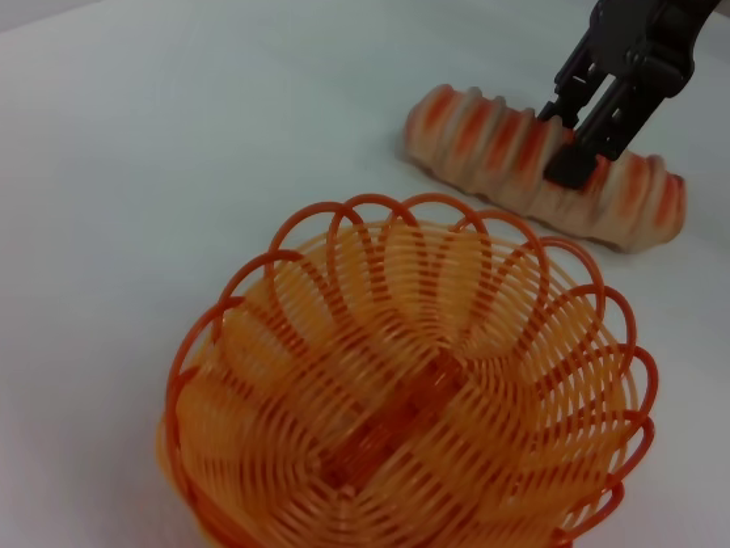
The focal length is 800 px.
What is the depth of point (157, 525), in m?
0.238
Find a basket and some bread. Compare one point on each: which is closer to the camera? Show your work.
Basket: pixel (413, 384), depth ≈ 28.5 cm
Bread: pixel (489, 148), depth ≈ 38.3 cm
Depths: 28.5 < 38.3
Closer to the camera: basket
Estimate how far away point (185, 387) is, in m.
0.233
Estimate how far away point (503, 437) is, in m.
0.275
